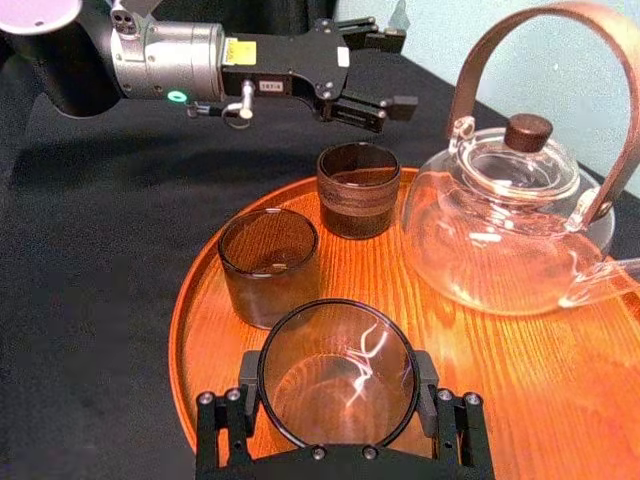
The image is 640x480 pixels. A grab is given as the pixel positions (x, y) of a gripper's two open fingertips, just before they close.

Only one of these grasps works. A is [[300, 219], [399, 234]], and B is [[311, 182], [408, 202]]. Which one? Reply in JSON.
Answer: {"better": "B", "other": "slips"}

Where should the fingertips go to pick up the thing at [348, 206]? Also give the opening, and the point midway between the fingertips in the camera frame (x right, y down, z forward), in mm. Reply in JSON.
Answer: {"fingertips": [[307, 190], [408, 193]], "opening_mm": 90, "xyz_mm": [31, -48, 350]}

